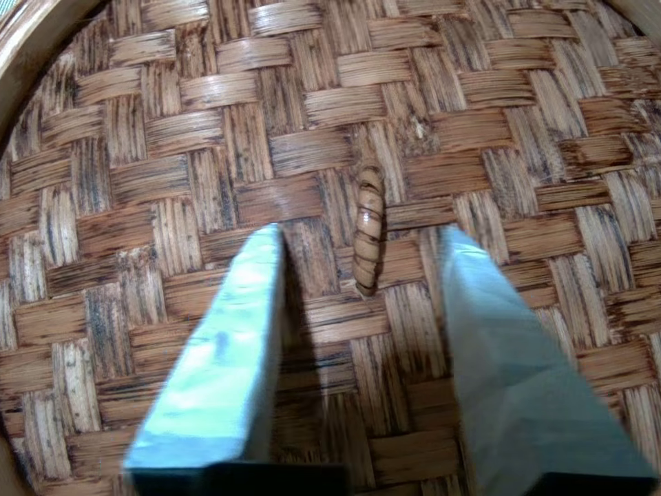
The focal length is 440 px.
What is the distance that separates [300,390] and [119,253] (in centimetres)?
6.6

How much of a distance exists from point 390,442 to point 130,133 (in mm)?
119

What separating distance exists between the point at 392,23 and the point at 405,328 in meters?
0.098

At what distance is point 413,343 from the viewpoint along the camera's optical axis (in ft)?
0.410

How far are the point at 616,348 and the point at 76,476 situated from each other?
15.7cm

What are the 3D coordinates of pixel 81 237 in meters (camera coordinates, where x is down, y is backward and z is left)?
(-0.003, -0.130, 0.074)

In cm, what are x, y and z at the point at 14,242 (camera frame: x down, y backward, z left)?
(-0.2, -13.2, 9.5)

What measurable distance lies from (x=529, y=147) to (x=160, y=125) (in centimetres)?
11.5

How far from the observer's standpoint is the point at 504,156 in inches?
5.39

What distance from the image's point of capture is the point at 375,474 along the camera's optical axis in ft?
0.392

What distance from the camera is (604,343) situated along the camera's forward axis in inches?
5.10

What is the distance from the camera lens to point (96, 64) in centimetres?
14.3

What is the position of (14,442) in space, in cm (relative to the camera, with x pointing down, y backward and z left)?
(5.5, -12.2, 8.9)

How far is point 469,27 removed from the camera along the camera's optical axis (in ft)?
0.484

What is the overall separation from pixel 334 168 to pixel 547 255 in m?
0.069

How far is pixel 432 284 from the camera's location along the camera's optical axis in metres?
0.128

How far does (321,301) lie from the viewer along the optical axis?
0.127 meters

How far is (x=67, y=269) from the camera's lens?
128 mm
